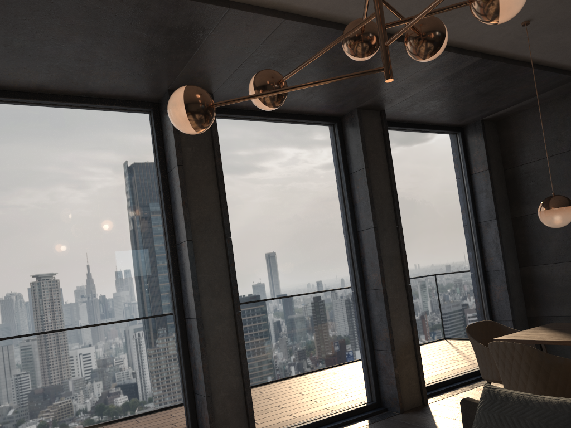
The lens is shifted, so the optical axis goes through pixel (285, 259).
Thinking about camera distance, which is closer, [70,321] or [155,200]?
[70,321]

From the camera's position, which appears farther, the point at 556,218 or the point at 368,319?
the point at 368,319

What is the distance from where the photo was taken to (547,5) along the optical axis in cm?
344

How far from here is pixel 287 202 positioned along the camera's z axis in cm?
467

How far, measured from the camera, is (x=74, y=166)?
147 inches

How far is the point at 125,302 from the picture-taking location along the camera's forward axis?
3803mm

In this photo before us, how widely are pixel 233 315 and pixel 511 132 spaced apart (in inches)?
164

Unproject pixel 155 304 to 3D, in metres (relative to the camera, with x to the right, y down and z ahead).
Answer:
(-1.03, 0.36, 3.92)

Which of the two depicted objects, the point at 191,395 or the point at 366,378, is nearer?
the point at 191,395

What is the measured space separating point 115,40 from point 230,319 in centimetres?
213

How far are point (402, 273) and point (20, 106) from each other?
363cm

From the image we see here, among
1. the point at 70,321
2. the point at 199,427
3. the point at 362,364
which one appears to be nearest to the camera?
the point at 70,321

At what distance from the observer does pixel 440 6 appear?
326 cm

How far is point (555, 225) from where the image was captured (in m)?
3.52

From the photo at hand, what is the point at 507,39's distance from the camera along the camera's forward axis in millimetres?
3899

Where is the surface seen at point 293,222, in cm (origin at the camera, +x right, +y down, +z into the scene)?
(7, -35, 468)

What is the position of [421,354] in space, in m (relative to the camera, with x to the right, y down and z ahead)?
(1.47, 1.03, 5.34)

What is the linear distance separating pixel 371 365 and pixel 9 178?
11.7 ft

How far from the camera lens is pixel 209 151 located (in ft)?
13.2

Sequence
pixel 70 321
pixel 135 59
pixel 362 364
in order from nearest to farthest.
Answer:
pixel 135 59 < pixel 70 321 < pixel 362 364

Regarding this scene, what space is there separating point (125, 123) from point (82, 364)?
75.2 inches

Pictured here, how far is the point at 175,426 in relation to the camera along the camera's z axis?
3891 millimetres

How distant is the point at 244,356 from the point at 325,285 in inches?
48.8
